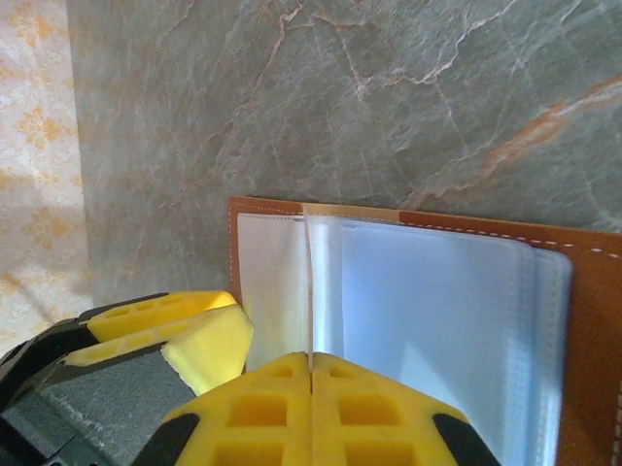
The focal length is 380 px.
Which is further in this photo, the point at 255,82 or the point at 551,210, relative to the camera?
the point at 255,82

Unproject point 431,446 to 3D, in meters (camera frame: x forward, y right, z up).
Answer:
(0.056, 0.017, -0.032)

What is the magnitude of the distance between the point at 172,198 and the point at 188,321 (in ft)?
0.433

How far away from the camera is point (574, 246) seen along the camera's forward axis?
7.8 centimetres

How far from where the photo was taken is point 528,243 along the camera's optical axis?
85mm

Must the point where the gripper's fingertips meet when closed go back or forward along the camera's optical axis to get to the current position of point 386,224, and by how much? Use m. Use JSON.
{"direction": "forward", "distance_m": 0.022}

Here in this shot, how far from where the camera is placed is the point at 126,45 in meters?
0.303

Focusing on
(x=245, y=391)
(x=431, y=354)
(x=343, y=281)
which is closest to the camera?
(x=245, y=391)

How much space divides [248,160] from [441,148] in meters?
0.099

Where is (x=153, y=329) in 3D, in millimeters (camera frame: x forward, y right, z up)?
(139, -60, -37)

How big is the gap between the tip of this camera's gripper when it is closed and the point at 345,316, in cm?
3.9

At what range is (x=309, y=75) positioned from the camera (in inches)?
5.51

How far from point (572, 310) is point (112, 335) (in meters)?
0.168

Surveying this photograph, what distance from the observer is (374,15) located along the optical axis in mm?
115

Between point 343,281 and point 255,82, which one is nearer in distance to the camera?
point 343,281

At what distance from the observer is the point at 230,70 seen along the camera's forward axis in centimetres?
18.3

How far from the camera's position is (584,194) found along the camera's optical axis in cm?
7.8

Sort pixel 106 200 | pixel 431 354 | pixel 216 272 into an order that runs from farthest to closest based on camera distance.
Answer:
pixel 106 200 → pixel 216 272 → pixel 431 354

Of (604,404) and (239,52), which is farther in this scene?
(239,52)

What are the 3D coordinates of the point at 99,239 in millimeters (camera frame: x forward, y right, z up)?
(434, -247, -11)

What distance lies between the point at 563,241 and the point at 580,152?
0.019 meters

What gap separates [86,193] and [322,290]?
0.441 m

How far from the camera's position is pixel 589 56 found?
0.249 feet

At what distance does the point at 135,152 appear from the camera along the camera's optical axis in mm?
305

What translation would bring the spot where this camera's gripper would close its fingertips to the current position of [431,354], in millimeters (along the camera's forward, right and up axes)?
(10, 31, 1)

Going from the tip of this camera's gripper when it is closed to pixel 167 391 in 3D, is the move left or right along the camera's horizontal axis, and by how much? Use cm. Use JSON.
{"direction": "left", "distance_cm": 4.9}

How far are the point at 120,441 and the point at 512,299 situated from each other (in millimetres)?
122
